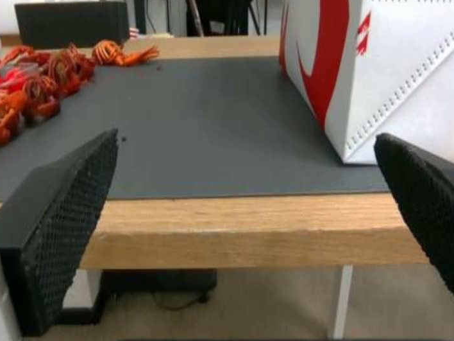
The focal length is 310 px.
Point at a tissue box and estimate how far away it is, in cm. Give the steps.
Pixel: (54, 24)
Edges: (18, 26), (127, 22)
Span in the image = √((127 − 18)² + (26 − 22)²) = 109 px
Physical span ≈ 24.6 cm
Distance = focal length × physical span ÷ span in the image = 310 × 24.6 ÷ 109 = 70.0 cm
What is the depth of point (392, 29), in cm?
21.5
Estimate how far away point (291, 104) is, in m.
0.362
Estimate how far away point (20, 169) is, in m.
0.260
